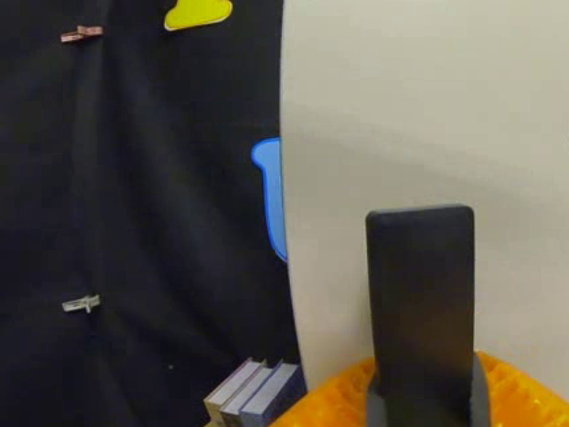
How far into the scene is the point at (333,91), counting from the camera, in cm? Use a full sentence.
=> The estimated depth of the point at (333,91) from the camera is 13.8 cm.
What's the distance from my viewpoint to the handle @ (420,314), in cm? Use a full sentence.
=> In camera coordinates, the handle @ (420,314) has a depth of 11.1 cm.
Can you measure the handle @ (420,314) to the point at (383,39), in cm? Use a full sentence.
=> The Euclidean distance from the handle @ (420,314) to the point at (383,39) measures 10.1 cm.
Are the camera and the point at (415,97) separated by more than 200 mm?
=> nope
